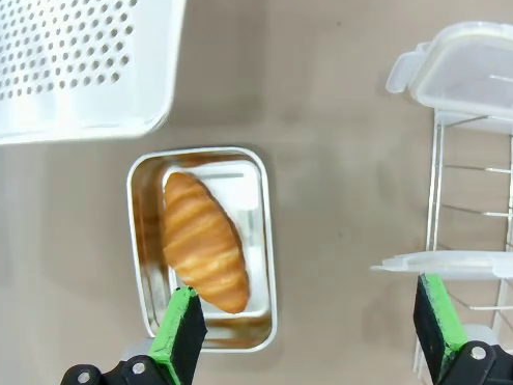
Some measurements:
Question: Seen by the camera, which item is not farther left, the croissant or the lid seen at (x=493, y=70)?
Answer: the lid

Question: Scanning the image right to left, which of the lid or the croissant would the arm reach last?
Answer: the croissant

